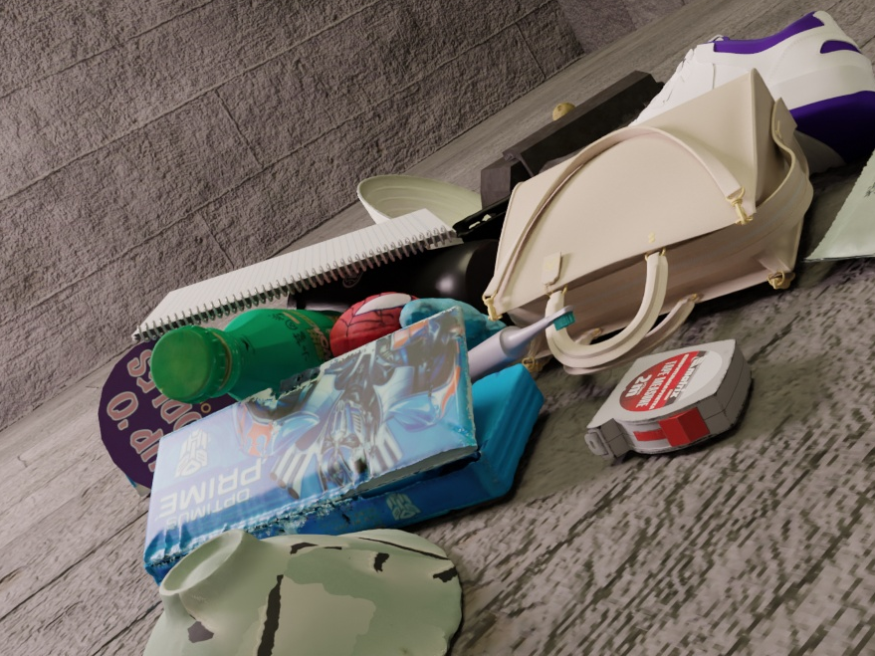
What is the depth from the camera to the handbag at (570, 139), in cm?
91.8
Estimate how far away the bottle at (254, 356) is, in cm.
62.0
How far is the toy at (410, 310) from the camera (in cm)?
61.2
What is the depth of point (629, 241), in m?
0.485
